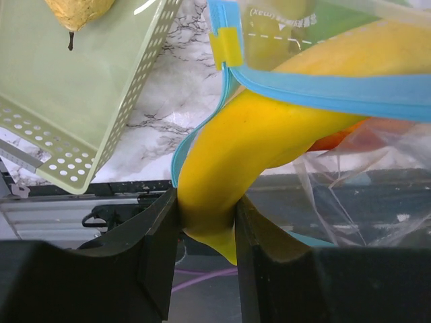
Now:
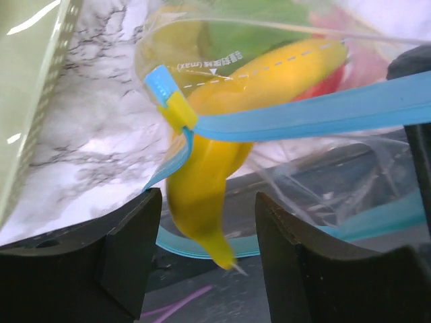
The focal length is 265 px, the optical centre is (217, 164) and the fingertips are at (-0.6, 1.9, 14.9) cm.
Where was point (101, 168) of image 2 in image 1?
[177, 138]
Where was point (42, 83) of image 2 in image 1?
[139, 61]
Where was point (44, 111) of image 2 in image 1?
[142, 83]
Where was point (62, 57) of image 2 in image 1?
[161, 39]
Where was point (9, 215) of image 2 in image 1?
[106, 161]
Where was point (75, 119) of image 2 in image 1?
[164, 93]
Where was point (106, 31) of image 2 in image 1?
[200, 19]
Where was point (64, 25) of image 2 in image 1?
[163, 12]
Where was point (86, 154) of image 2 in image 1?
[168, 124]
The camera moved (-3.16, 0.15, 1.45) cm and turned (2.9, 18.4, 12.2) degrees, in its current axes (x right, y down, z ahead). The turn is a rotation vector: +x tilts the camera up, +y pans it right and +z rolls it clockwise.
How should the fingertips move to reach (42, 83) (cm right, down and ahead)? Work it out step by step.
In image 1: (139, 61)
Lens distortion: small, but the parallax is too slight for a reliable depth
Depth ≈ 19.6 cm
Right of the camera ≈ -13.1 cm
Down from the camera ≈ -6.1 cm
From the fingertips = (right, down, depth) - fingertips = (-13.1, -6.1, 19.6) - (-0.6, 1.9, 14.9) = (-12.5, -8.0, 4.7) cm
Is that point where the fingertips would close? no
